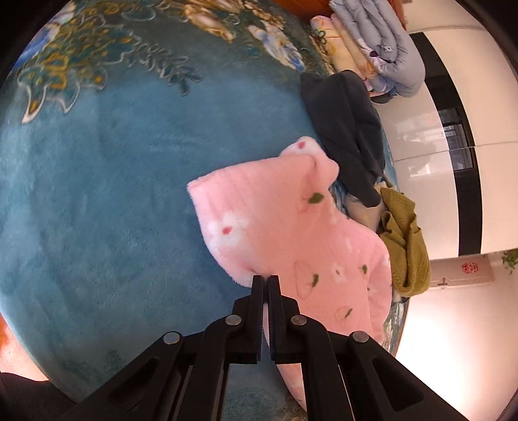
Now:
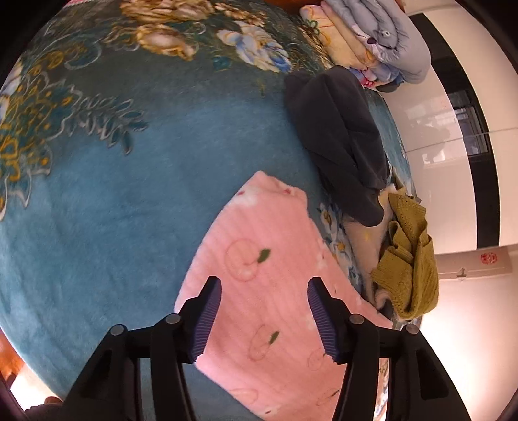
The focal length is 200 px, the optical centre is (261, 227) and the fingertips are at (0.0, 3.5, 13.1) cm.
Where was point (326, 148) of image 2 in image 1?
[336, 134]
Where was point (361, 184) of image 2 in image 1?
[363, 167]
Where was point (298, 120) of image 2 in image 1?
[312, 110]
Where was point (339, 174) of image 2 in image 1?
[346, 157]
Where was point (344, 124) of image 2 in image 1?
[353, 117]
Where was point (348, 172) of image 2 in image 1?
[353, 156]
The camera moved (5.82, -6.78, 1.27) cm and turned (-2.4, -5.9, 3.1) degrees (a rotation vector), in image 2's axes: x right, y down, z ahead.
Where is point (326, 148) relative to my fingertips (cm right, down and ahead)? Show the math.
Match in image 1: (336, 134)
Lens distortion: too large to triangulate
Estimated depth ≈ 28.4 cm
Right of the camera ≈ 10.1 cm
Down from the camera ≈ -12.4 cm
From the fingertips = (right, down, depth) − fingertips = (10.1, -12.4, 28.4) − (0.0, 3.5, 13.1) = (10.1, -15.9, 15.3) cm
Between the fingers? no
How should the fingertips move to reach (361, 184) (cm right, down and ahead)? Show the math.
Match in image 1: (363, 167)
Lens distortion: too large to triangulate
Estimated depth ≈ 29.5 cm
Right of the camera ≈ 16.4 cm
Down from the camera ≈ -7.1 cm
From the fingertips = (right, down, depth) − fingertips = (16.4, -7.1, 29.5) − (0.0, 3.5, 13.1) = (16.4, -10.6, 16.4) cm
Between the fingers? no
